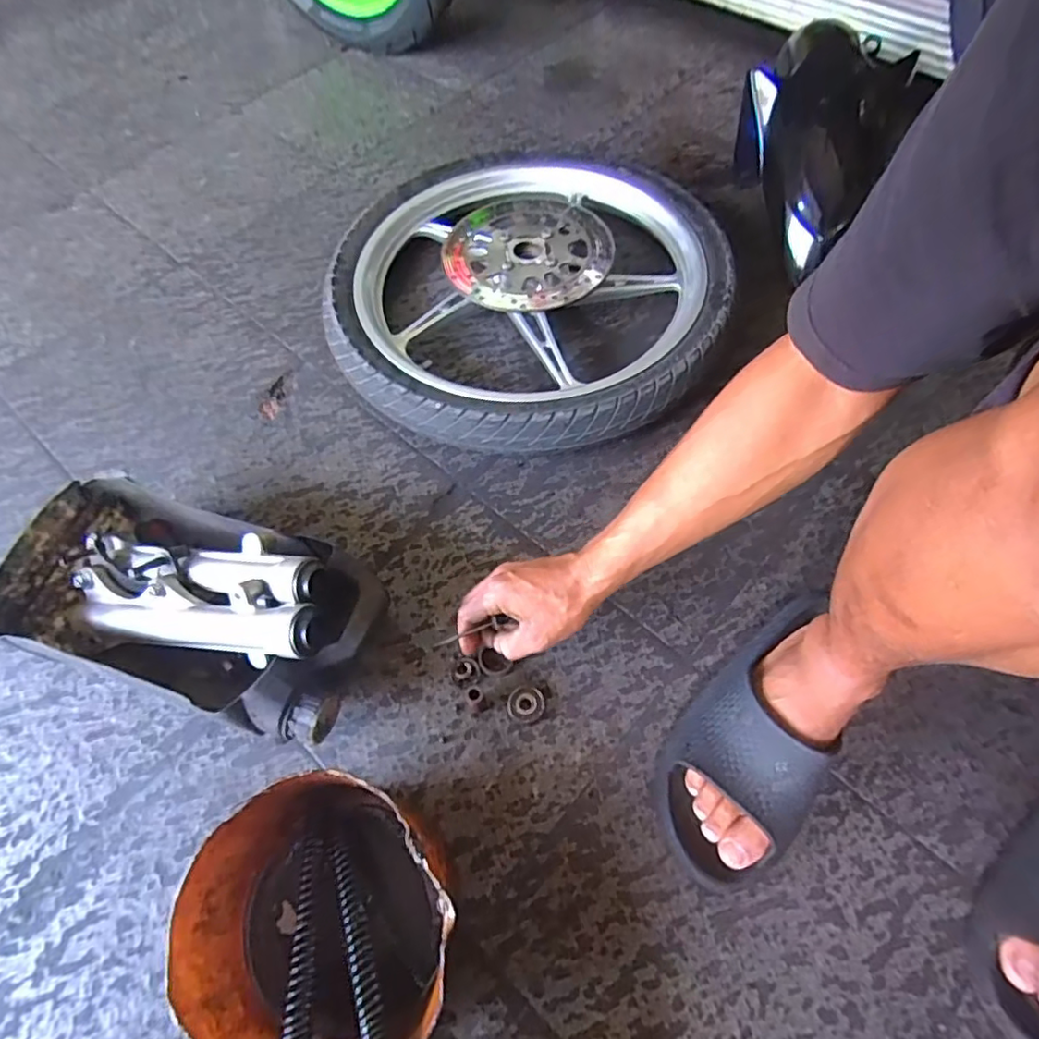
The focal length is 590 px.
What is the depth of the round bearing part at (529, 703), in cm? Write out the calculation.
Edges: (506, 705), (546, 705)
Real size ≈ 3.8 cm
Apparent size = 546 - 506 = 40 px
Depth = focal length · real size / apparent size = 590 · 3.8 / 40 = 56.0 cm
